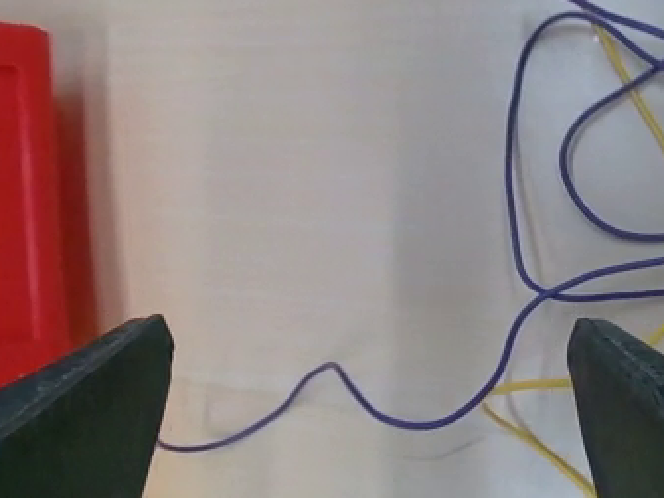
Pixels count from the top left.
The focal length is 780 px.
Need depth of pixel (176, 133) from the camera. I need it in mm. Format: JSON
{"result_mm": 274}
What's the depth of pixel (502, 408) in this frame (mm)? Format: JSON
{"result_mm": 223}
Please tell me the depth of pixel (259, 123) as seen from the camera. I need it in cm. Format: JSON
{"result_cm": 25.9}
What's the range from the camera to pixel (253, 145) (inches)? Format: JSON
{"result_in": 10.2}
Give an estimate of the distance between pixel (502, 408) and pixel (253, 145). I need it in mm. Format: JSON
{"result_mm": 117}
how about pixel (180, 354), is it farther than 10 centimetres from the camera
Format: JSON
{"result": true}
